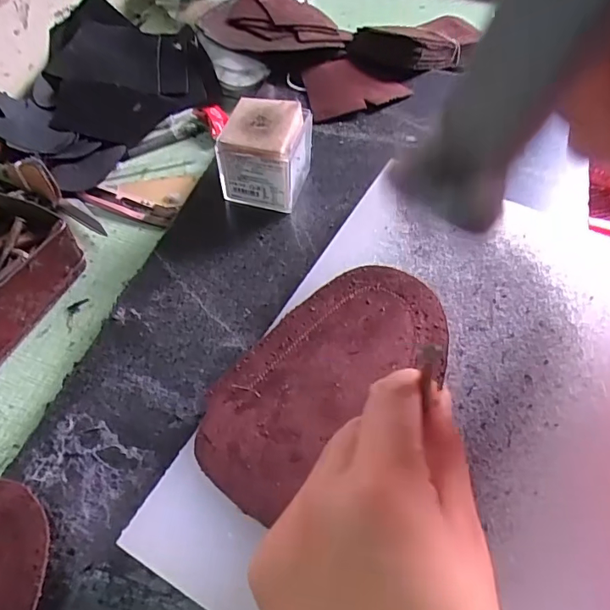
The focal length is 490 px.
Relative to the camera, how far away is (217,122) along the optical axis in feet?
1.441

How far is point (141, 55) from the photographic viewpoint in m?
0.477

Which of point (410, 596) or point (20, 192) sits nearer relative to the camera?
point (410, 596)

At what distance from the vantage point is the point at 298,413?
9.56 inches

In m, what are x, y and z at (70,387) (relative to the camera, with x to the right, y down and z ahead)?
(-0.137, 0.048, 0.284)

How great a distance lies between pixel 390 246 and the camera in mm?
311

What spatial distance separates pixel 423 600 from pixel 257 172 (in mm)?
278

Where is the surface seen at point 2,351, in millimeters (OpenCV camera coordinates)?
(-196, 30, 314)

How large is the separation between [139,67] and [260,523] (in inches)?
17.32

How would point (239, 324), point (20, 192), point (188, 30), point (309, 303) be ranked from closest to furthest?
1. point (309, 303)
2. point (239, 324)
3. point (20, 192)
4. point (188, 30)

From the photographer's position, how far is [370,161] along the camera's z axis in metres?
0.398

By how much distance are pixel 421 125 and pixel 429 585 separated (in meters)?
0.379

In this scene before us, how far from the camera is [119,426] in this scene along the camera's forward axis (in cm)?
27.2

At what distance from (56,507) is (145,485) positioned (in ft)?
0.146

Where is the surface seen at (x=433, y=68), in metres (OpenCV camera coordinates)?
(0.127, -0.233, 0.478)

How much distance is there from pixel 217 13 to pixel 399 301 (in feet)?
1.291

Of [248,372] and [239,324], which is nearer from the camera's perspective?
[248,372]

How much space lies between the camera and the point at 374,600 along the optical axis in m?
0.136

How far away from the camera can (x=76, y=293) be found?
1.152ft

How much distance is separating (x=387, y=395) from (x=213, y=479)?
0.101 m

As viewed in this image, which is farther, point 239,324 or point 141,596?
point 239,324

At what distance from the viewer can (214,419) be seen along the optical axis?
0.790 ft

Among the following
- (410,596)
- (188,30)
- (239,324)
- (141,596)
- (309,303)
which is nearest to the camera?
(410,596)
